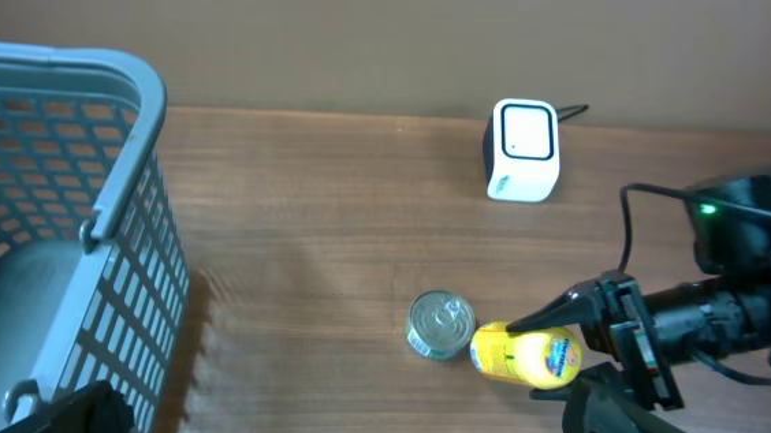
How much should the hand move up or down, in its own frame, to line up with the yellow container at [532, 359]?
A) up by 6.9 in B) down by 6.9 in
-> B) down by 6.9 in
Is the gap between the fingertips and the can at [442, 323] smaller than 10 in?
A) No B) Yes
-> A) No
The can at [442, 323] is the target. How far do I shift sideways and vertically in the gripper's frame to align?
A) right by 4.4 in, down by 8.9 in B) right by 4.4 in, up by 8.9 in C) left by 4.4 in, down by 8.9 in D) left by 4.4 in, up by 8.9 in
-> A) right by 4.4 in, down by 8.9 in
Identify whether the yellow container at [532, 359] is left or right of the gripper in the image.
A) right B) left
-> A) right
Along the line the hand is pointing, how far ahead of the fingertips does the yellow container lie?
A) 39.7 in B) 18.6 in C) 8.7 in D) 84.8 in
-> C) 8.7 in
